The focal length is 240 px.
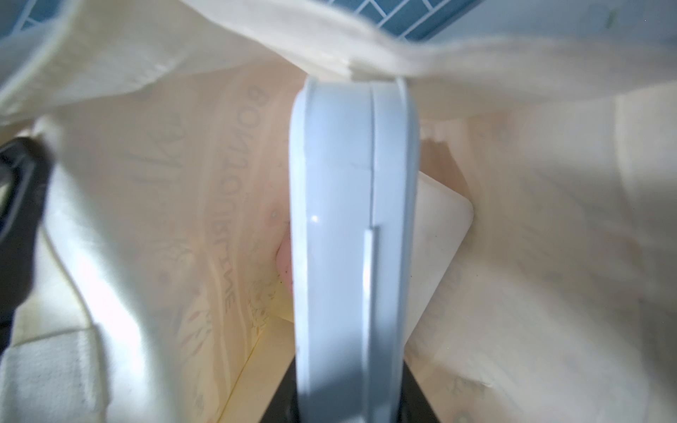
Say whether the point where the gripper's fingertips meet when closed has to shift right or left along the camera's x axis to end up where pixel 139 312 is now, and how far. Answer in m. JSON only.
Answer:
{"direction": "left", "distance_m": 0.110}

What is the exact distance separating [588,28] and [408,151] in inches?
12.28

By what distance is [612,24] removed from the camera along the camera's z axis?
0.205 m

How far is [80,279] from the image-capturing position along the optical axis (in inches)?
4.55

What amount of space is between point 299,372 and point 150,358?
11.8 cm

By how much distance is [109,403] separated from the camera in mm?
123

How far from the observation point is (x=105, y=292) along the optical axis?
0.120m

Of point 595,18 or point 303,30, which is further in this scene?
point 595,18

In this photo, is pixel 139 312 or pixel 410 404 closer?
pixel 410 404

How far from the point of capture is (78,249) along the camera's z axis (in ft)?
0.367

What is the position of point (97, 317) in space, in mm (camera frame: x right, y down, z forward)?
(-124, 47, 121)

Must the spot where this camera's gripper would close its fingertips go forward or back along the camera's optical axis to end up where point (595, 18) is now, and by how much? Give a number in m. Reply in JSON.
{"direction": "forward", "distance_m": 0.124}

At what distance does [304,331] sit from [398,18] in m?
0.495

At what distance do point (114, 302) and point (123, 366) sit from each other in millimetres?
33

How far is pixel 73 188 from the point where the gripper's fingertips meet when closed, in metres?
0.133

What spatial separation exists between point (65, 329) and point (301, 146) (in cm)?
15.8

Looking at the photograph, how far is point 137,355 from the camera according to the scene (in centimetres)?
12.8

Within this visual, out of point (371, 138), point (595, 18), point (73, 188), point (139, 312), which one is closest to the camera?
point (371, 138)

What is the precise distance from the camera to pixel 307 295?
61 mm

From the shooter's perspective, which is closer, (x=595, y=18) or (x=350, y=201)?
(x=350, y=201)

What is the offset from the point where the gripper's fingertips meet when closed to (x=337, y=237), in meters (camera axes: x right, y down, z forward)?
(-0.001, -0.046, -0.037)

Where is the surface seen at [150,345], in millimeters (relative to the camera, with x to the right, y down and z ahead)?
(-105, 66, 131)

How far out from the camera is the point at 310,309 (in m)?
0.061

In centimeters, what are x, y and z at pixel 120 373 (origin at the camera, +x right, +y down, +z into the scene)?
(-11.7, 7.7, 12.5)

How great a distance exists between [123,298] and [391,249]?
146 millimetres

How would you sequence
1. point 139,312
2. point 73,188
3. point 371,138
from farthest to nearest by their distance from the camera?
1. point 139,312
2. point 73,188
3. point 371,138

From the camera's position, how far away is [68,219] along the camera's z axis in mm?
106
